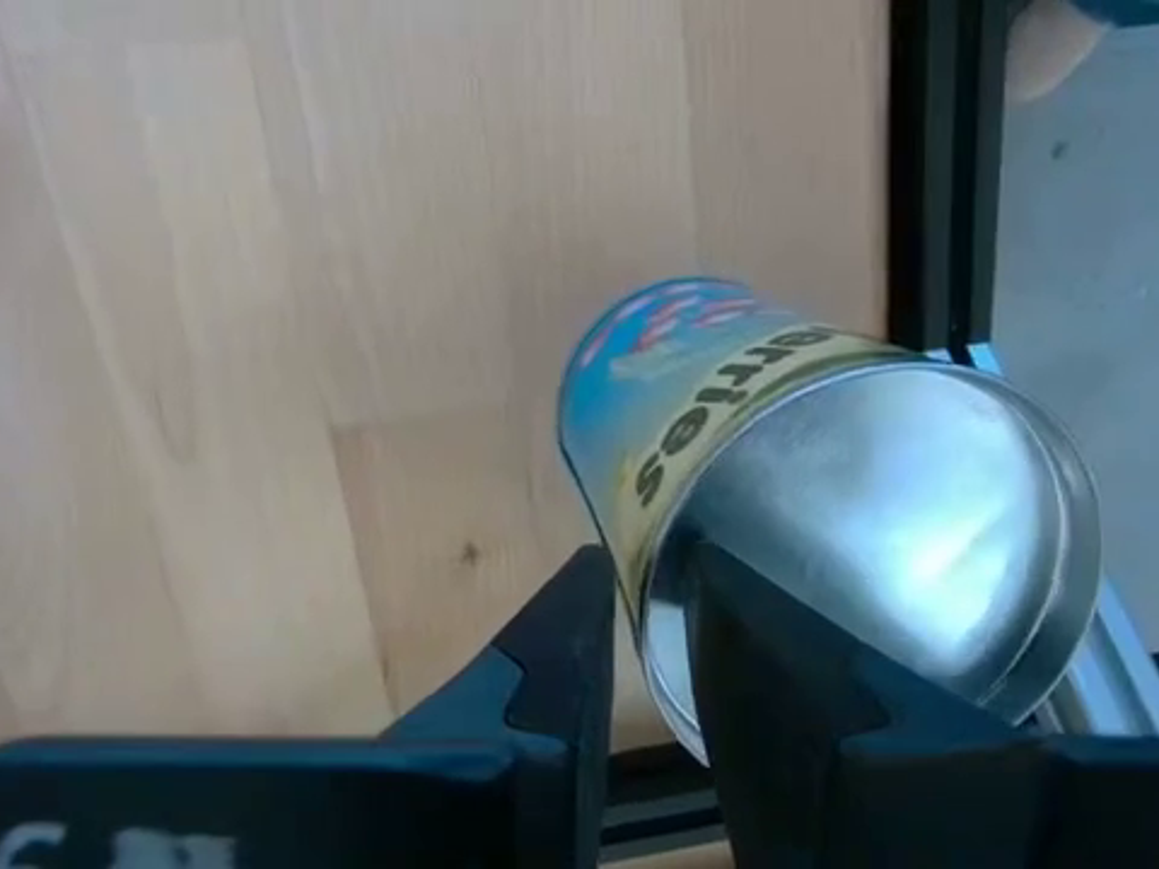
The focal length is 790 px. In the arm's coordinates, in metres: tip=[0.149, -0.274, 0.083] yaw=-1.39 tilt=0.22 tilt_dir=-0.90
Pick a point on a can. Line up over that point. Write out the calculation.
Can: pixel (826, 522)
Going straight down, the gripper lands at: (639, 579)
Offset right in the picture ≈ 0.029 m
Offset up in the picture ≈ 0.006 m
Picture right, in the arm's axes = (cos(yaw), sin(yaw)) = (cos(-1.39), sin(-1.39)) = (0.180, -0.984)
Picture up, in the arm's axes = (-sin(yaw), cos(yaw)) = (0.984, 0.180)
Move = offset right × picture right + offset up × picture up = 0.029 × (0.180, -0.984) + 0.006 × (0.984, 0.180) = (0.011, -0.027) m
Goal = tip + move = (0.149, -0.274) + (0.011, -0.027) = (0.160, -0.301) m
Distance to move = √(0.011² + (-0.027)²) = 0.029 m
Lined up before moving (within 0.02 m)? 0.029 ≥ 0.02, so no
